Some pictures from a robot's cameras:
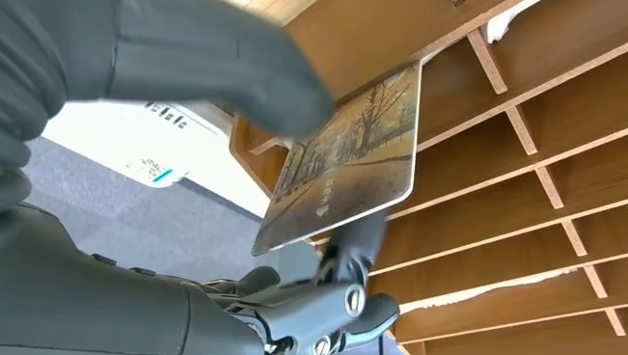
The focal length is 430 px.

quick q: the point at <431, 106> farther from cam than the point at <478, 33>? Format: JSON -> {"answer": true}
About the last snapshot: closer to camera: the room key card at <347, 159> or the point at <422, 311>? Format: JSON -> {"answer": "room key card at <347, 159>"}
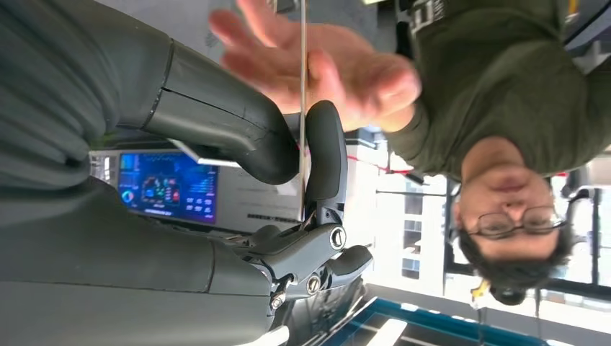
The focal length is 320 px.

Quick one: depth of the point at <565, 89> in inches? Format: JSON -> {"answer_in": 20.1}
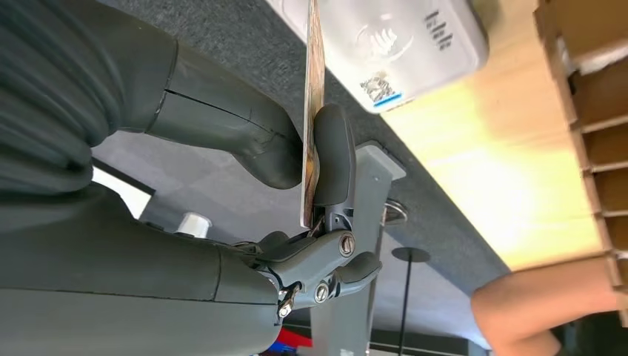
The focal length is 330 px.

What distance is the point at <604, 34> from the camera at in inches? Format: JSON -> {"answer_in": 4.8}
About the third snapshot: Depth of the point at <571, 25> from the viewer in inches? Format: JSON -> {"answer_in": 5.1}
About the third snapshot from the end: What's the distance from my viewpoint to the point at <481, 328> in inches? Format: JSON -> {"answer_in": 8.7}
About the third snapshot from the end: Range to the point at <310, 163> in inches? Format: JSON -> {"answer_in": 5.4}
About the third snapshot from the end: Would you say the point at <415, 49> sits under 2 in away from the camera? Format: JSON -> {"answer": false}
